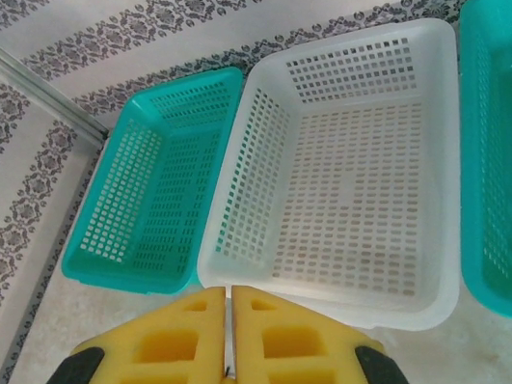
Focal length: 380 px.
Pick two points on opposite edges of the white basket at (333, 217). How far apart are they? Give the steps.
Physical span ≈ 26.5 cm
Edge pixels: (221, 171), (458, 175)
Span in pixels = sqrt((458 - 221)^2 + (175 - 171)^2) = 237 px
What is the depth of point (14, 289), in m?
0.768
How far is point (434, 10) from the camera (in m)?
0.482
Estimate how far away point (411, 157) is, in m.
0.470
